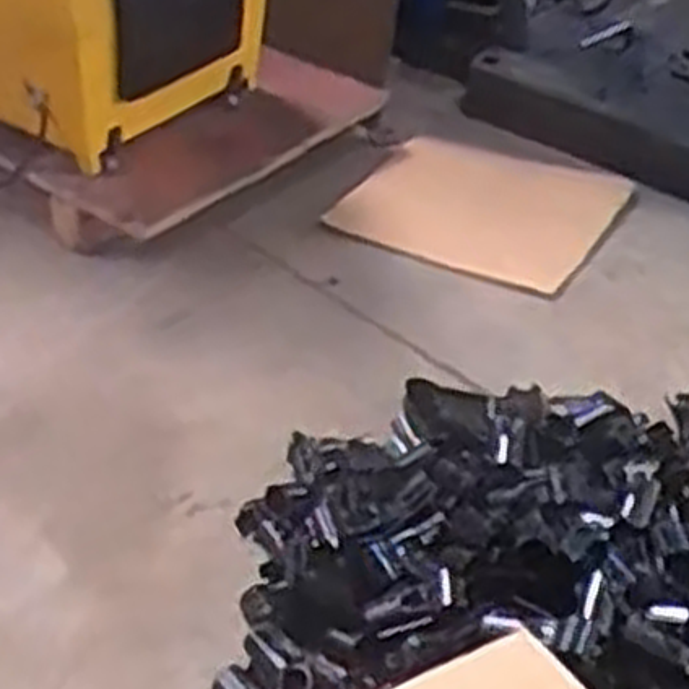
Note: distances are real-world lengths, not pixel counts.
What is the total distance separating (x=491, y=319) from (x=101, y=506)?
451mm

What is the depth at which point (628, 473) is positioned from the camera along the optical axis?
112.3 centimetres

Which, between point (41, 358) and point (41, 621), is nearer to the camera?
point (41, 621)

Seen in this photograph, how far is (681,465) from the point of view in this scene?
1135 millimetres

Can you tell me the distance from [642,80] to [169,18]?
613 mm

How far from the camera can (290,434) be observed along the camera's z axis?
3.959 feet

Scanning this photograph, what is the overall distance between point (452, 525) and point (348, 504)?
3.66 inches

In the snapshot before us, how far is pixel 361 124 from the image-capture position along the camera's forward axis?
163.8cm

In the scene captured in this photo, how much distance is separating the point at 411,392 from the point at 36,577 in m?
0.391

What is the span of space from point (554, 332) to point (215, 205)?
0.423 m

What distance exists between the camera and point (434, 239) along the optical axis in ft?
4.908

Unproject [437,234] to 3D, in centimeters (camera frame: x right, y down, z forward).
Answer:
(10.8, -12.8, 150.4)

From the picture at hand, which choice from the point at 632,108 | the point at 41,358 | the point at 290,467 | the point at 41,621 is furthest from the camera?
the point at 632,108

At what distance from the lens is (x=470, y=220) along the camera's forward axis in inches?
59.85

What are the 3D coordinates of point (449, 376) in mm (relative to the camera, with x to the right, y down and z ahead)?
(101, 30, 1252)

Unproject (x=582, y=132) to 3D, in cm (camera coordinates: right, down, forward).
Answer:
(29.9, -26.7, 163.0)

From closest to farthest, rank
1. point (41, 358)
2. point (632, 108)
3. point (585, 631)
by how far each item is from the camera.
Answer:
point (585, 631)
point (41, 358)
point (632, 108)

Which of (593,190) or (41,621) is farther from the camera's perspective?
(593,190)

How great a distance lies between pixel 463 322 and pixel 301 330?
0.554 ft

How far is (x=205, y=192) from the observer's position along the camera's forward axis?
147.6 centimetres

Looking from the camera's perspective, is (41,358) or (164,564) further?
(41,358)

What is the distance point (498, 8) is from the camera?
189.7 centimetres

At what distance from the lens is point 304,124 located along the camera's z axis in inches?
61.81
